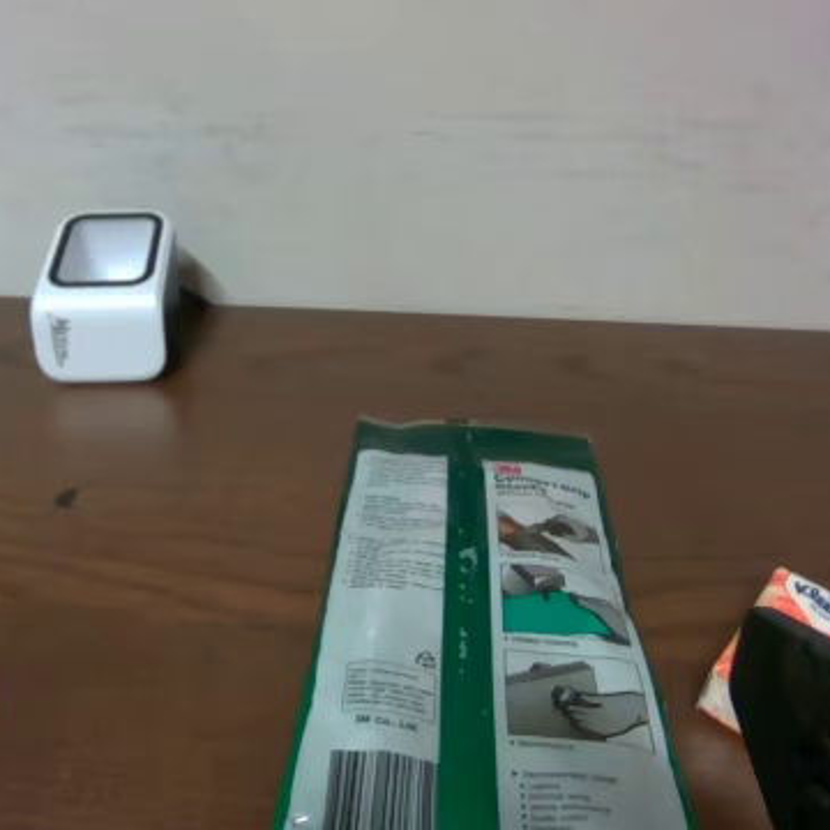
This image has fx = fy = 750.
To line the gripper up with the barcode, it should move 13 mm to the right and 142 mm down.
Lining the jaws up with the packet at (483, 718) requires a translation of 50 mm to the right and 141 mm down.
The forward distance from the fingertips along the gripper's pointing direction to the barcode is 101 mm.
